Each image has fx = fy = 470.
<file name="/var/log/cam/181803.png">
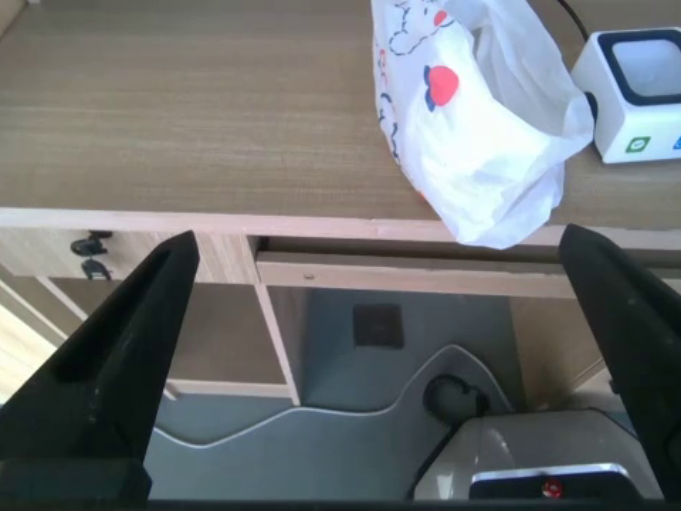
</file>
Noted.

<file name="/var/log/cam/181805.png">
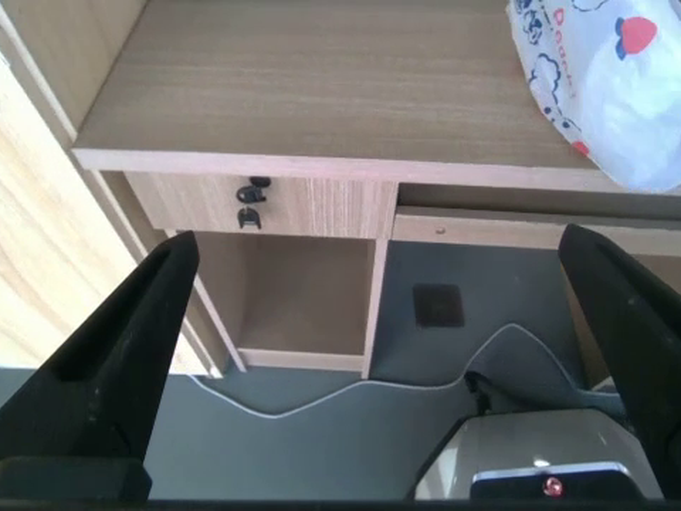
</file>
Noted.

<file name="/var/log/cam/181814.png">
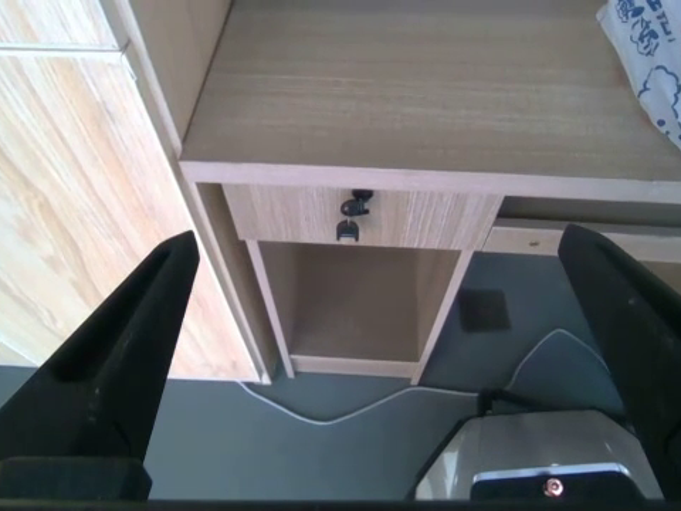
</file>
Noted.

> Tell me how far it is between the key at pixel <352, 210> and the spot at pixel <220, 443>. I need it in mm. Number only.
740
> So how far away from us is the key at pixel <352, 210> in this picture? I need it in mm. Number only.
483
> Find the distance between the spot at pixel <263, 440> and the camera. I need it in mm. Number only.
1003
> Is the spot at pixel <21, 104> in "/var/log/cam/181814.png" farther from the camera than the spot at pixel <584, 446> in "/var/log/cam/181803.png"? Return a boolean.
false
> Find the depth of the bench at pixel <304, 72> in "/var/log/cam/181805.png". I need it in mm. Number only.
527
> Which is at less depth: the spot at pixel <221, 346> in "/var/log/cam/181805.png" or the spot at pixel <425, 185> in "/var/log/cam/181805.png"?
spot at pixel <425, 185> in "/var/log/cam/181805.png"
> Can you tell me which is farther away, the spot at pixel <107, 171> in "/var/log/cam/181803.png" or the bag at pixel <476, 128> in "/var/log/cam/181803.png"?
spot at pixel <107, 171> in "/var/log/cam/181803.png"
